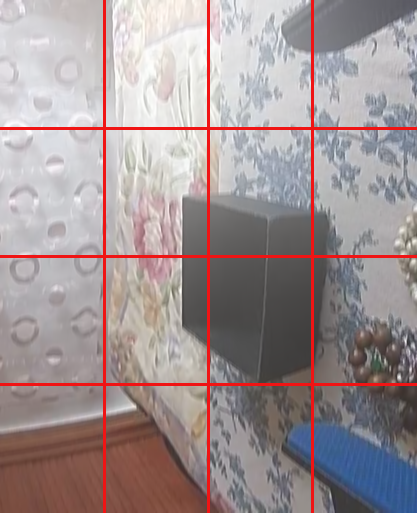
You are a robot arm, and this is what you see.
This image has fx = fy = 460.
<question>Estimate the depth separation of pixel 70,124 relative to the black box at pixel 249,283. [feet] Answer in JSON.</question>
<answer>{"answer_ft": 5.4}</answer>
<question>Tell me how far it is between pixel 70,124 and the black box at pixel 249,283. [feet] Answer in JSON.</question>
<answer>{"answer_ft": 6.3}</answer>
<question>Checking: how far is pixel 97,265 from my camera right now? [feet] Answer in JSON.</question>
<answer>{"answer_ft": 7.5}</answer>
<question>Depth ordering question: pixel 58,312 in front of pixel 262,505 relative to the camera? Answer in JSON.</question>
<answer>{"answer": false}</answer>
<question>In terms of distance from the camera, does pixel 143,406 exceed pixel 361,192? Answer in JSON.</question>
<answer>{"answer": true}</answer>
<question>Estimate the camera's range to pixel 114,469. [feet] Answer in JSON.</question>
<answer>{"answer_ft": 4.2}</answer>
